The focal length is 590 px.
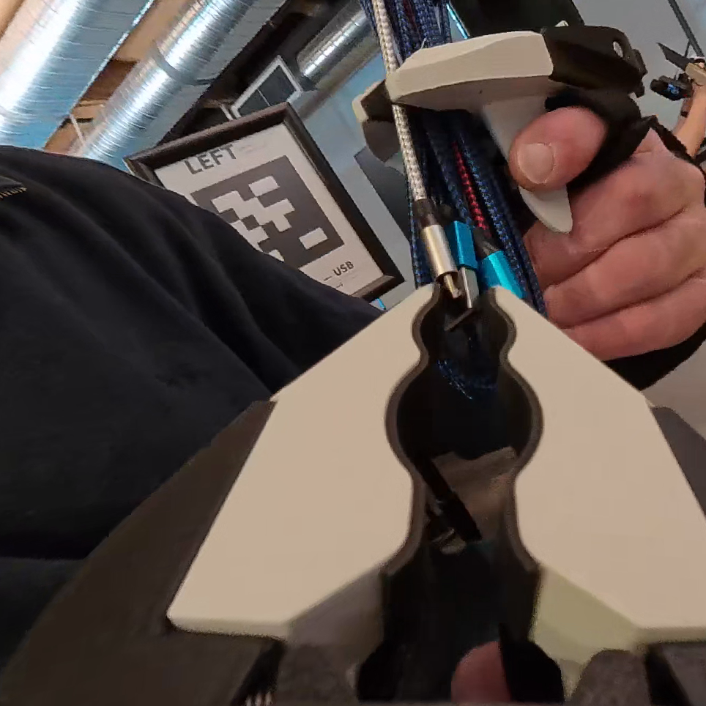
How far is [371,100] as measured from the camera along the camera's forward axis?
0.525 feet

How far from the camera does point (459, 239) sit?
0.15 m

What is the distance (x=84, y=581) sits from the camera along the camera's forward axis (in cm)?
7.4

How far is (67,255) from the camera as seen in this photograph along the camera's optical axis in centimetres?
35.8

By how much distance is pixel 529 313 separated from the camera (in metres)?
0.11

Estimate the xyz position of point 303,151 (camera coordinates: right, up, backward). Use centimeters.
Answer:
(-5.9, 29.5, -88.8)

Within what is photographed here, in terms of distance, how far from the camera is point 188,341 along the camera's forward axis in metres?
0.37

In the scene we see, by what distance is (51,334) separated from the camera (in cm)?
31.4

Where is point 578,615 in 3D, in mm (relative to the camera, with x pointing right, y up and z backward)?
(26, -30, -63)

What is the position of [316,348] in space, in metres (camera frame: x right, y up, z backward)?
(-0.021, 0.004, -0.450)

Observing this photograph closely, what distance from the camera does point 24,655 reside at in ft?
0.22

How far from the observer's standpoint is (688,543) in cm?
6.6
